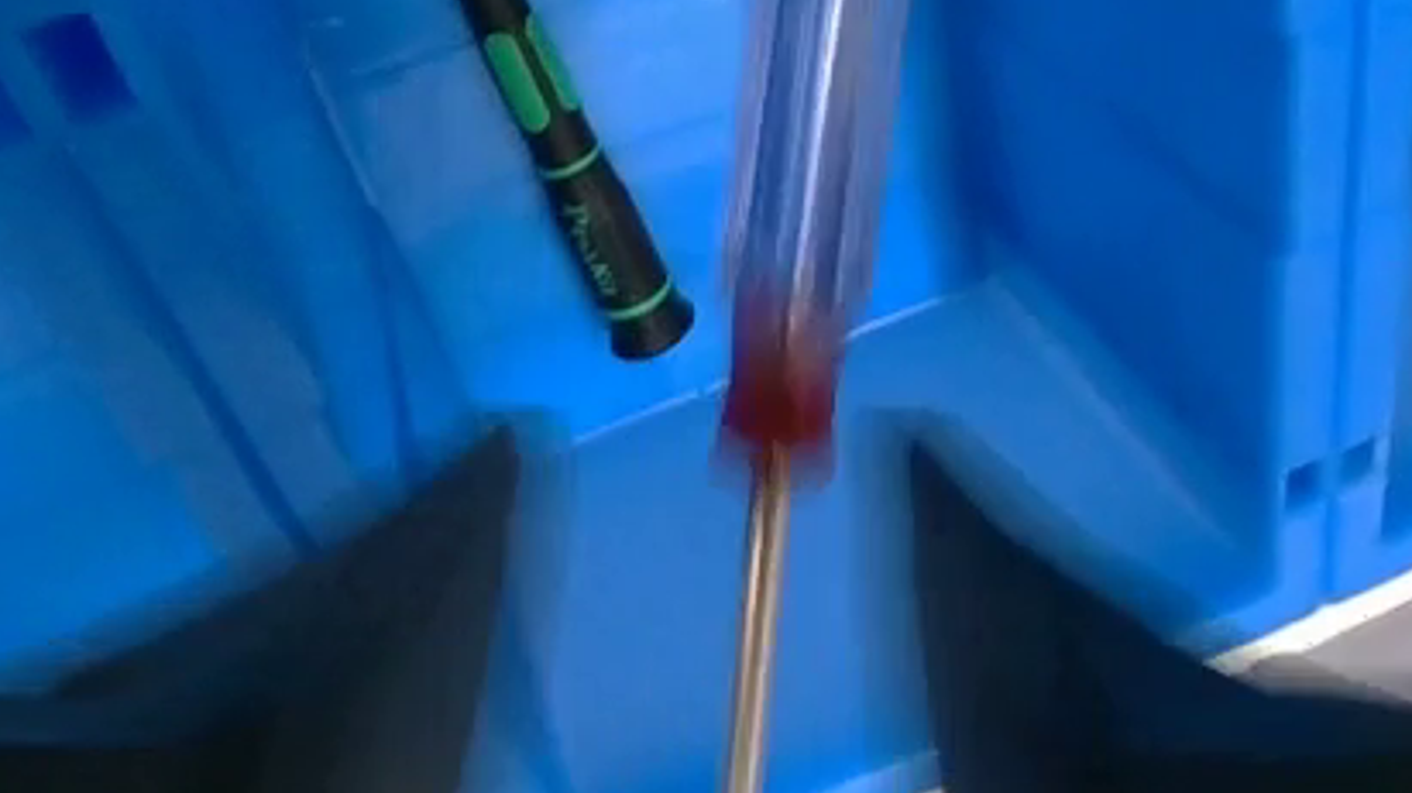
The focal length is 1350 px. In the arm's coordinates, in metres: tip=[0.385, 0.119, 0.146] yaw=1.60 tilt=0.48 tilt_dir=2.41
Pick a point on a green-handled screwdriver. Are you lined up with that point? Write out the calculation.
Green-handled screwdriver: pixel (599, 217)
Spot straight below the gripper: (519, 62)
Gap right in the image: about 0.012 m
Gap up in the image: about -0.031 m
Image right, in the arm's axes = (cos(yaw), sin(yaw)) = (cos(1.60), sin(1.60)) = (-0.029, 1.000)
Image up, in the arm's axes = (-sin(yaw), cos(yaw)) = (-1.000, -0.029)
Move = gap right * image right + gap up * image up = 0.012 * (-0.029, 1.000) + (-0.031) * (-1.000, -0.029) = (0.031, 0.013) m
Goal = tip + move = (0.385, 0.119) + (0.031, 0.013) = (0.416, 0.132) m
Length of the move = sqrt(0.031^2 + 0.013^2) = 0.034 m
Lined up (within 0.02 m)? 0.034 >= 0.02, so no
